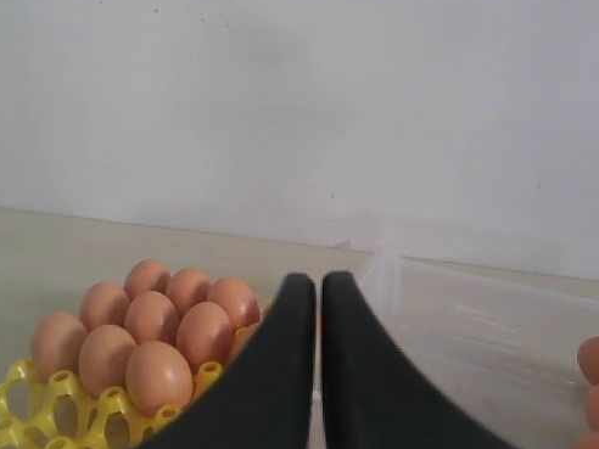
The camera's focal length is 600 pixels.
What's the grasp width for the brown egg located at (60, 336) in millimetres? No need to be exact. About 38 mm across.
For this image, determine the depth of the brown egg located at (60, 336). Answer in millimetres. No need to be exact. Approximately 463 mm.
